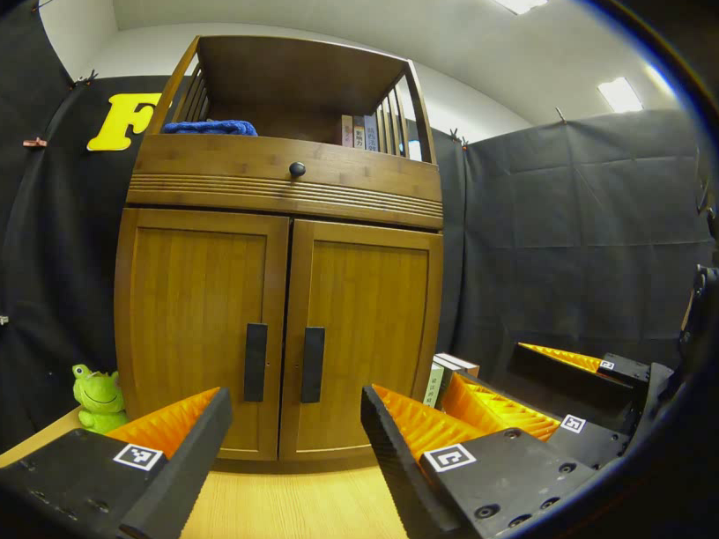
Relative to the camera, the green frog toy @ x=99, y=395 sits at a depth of 34 centimetres.
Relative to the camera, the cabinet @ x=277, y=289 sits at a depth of 42 centimetres.
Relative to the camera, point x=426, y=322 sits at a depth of 52 centimetres.
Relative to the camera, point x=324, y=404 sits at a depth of 46 centimetres.
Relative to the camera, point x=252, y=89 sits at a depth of 70 centimetres.
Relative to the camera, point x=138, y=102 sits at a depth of 63 centimetres.
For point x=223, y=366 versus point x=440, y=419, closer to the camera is point x=440, y=419.
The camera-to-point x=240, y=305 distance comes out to 40 centimetres.
